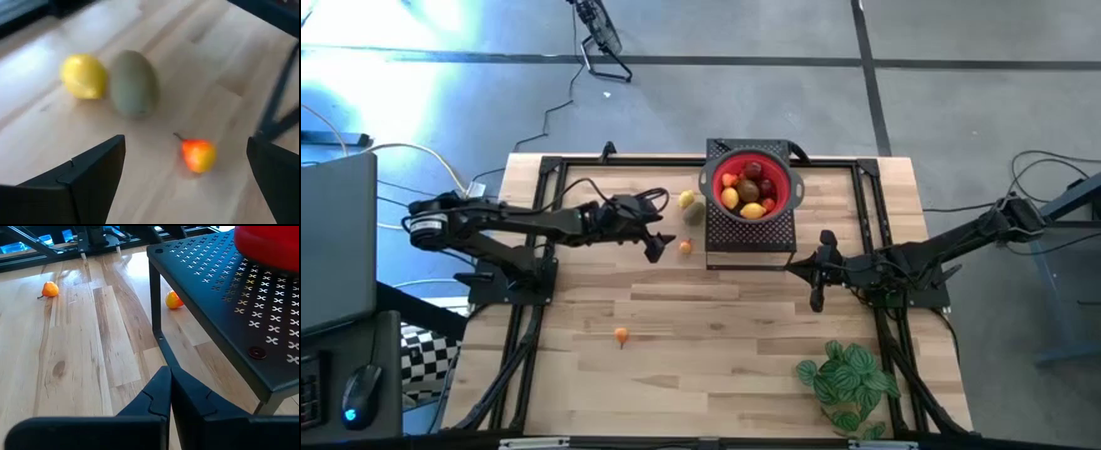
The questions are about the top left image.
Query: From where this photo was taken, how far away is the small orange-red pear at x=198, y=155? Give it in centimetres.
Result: 17.9 cm
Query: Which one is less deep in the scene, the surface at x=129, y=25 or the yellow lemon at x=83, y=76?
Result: the yellow lemon at x=83, y=76
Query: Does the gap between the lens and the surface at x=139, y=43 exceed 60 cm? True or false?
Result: false
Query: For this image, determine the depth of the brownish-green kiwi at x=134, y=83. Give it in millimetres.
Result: 189 mm
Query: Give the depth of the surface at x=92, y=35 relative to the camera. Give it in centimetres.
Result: 27.5 cm
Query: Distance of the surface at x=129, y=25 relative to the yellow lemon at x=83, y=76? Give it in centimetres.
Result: 13.3 cm
